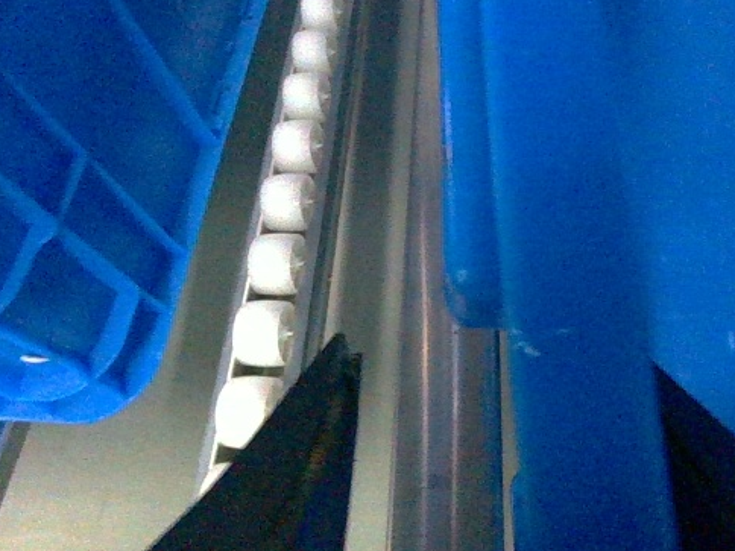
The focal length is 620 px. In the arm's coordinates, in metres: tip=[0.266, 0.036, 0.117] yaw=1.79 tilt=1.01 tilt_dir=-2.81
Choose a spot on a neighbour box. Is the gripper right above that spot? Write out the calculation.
Neighbour box: pixel (73, 119)
Where the gripper would land: (471, 360)
Gap right in the picture ≈ -0.137 m
Gap up in the picture ≈ 0.105 m
Picture right, in the arm's axes = (cos(yaw), sin(yaw)) = (cos(1.79), sin(1.79)) = (-0.217, 0.976)
Picture up, in the arm's axes = (-sin(yaw), cos(yaw)) = (-0.976, -0.217)
Move = gap right × picture right + gap up × picture up = -0.137 × (-0.217, 0.976) + 0.105 × (-0.976, -0.217) = (-0.073, -0.156) m
Goal = tip + move = (0.266, 0.036) + (-0.073, -0.156) = (0.193, -0.120) m
Length of the move = √((-0.073)² + (-0.156)²) = 0.172 m
Lined up (within 0.02 m)? 0.172 ≥ 0.02, so no
